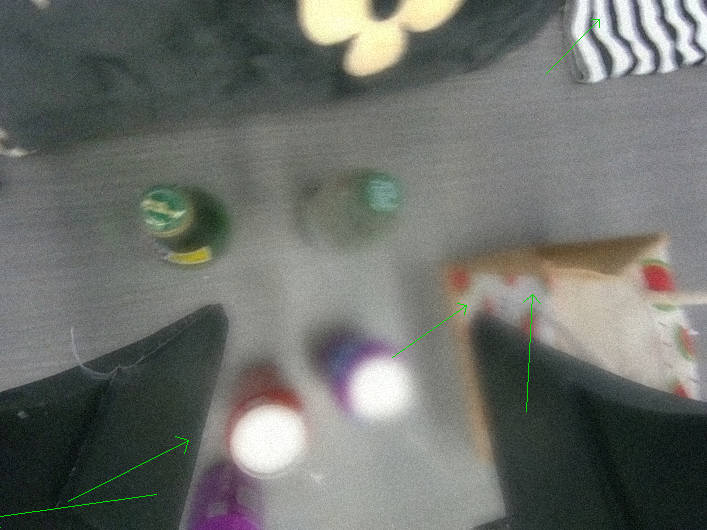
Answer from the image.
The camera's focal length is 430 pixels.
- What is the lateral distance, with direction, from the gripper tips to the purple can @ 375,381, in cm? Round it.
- Right: 2 centimeters.
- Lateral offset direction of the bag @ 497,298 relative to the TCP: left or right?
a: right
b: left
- a
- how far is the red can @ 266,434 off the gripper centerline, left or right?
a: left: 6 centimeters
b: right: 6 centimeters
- a
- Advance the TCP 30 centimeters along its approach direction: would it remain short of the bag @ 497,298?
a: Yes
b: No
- b
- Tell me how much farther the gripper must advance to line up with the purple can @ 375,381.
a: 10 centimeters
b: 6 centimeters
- b
